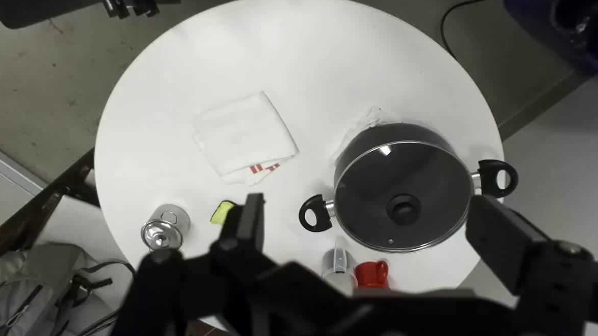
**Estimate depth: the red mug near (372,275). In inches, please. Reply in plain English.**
Measured from the camera, the red mug near (372,275) is 34.1 in away.

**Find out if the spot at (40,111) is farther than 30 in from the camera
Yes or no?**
Yes

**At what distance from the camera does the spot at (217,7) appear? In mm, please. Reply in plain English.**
Relative to the camera, the spot at (217,7) sits at a depth of 657 mm.

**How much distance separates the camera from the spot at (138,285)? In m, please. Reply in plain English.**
The spot at (138,285) sits 0.094 m from the camera.

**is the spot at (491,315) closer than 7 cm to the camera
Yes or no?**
No

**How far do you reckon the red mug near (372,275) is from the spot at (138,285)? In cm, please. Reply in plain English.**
The distance of the red mug near (372,275) from the spot at (138,285) is about 83.0 cm.

